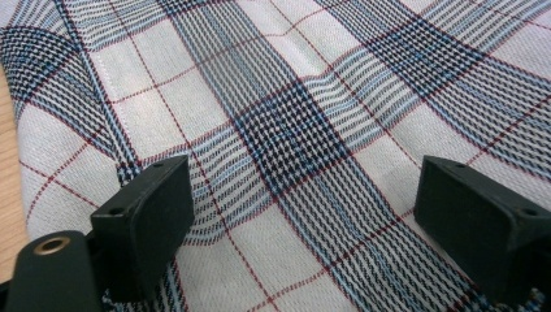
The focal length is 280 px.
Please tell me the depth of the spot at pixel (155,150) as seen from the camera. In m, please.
0.105 m

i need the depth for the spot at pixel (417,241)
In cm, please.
9.0 cm

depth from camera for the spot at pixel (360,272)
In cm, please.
8.7 cm

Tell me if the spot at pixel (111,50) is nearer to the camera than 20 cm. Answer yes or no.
Yes

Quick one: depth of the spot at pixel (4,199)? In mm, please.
110 mm

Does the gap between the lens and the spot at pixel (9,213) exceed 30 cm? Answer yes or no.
No

